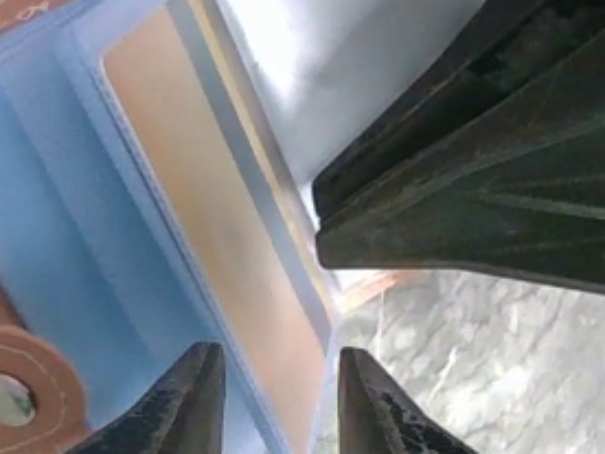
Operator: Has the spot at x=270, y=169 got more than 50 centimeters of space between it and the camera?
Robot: No.
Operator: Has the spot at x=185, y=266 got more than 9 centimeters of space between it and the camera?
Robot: Yes.
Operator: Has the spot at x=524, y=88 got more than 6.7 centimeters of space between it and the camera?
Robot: Yes.
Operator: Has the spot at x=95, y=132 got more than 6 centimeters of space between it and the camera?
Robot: Yes.
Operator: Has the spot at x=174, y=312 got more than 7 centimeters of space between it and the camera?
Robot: Yes.
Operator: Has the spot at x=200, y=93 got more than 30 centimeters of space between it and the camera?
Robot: No.
